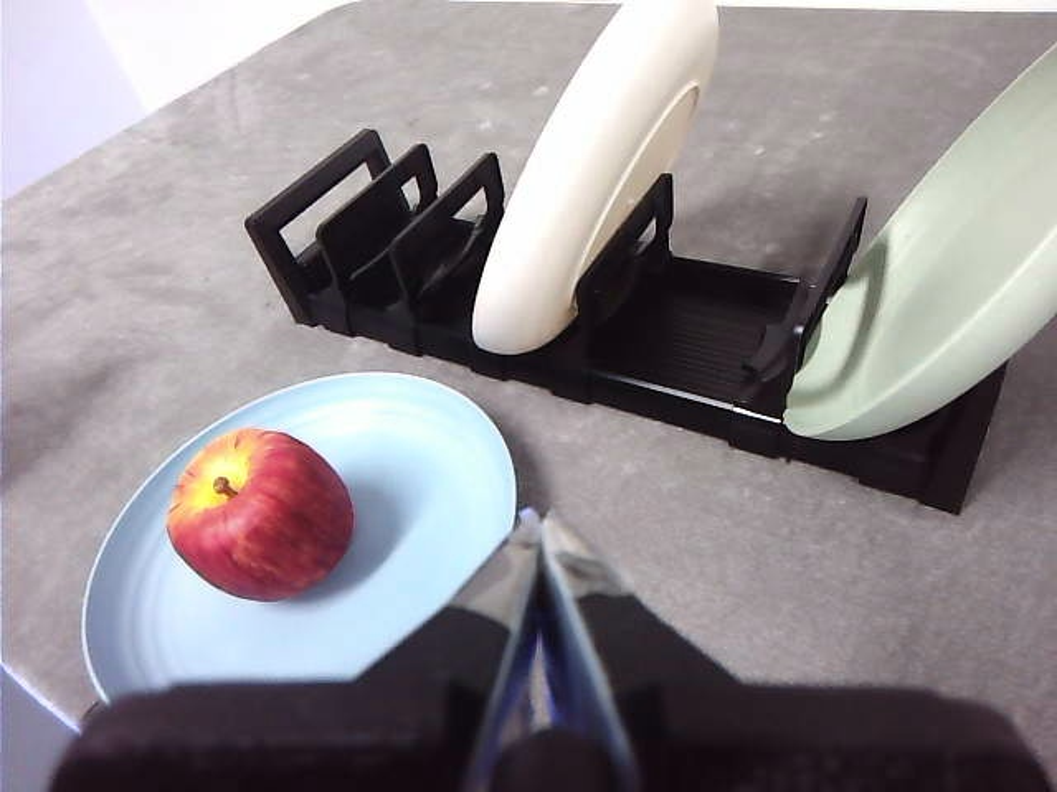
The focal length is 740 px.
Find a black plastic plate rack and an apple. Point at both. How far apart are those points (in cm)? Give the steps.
Black plastic plate rack: pixel (684, 342), depth ~ 41.2 cm
Apple: pixel (261, 518), depth ~ 29.9 cm
Offset across the image ~ 20.7 cm
Depth offset = 41.2 - 29.9 = 11.3 cm
Straight-line distance = sqrt(offset across the image**2 + depth offset**2) = sqrt(20.7**2 + 11.3**2) = 23.6 cm
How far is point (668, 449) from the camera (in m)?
0.368
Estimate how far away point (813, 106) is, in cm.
57.5
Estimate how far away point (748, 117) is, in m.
0.580
